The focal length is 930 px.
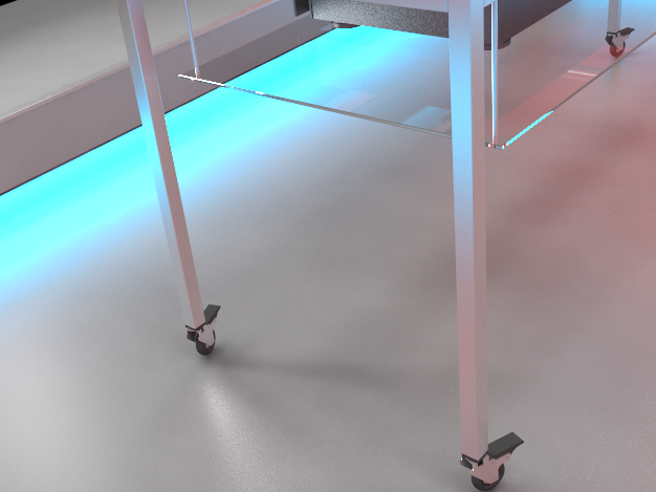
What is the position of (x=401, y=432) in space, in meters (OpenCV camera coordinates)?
(0.11, 0.27, 1.35)

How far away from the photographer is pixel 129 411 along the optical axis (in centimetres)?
145

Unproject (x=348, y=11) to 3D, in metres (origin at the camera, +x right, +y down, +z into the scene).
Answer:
(0.03, -0.35, 1.40)

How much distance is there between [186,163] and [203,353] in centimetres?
80

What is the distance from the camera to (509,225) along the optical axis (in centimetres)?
183

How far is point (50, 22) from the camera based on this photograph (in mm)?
2491

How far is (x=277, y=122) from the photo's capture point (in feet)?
7.81

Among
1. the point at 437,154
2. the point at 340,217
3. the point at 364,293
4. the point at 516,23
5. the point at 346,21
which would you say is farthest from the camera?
the point at 437,154

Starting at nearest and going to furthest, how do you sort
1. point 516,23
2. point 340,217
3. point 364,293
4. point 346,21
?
point 516,23 → point 346,21 → point 364,293 → point 340,217

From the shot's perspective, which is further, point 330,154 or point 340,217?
point 330,154

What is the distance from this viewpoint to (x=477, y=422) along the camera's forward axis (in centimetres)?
115

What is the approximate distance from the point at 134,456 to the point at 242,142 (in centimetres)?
110

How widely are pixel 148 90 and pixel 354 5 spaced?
0.34 meters

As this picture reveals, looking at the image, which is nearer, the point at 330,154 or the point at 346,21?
the point at 346,21

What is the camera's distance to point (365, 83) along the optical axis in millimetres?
1237

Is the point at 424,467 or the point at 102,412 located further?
the point at 102,412

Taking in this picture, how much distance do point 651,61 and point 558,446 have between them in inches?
58.7

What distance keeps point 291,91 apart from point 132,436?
58 centimetres

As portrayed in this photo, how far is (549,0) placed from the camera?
1.34m

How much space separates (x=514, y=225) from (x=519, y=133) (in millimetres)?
786

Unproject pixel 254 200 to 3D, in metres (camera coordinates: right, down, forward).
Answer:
(-0.16, -0.10, 2.02)

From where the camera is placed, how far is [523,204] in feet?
6.21

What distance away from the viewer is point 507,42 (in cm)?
130
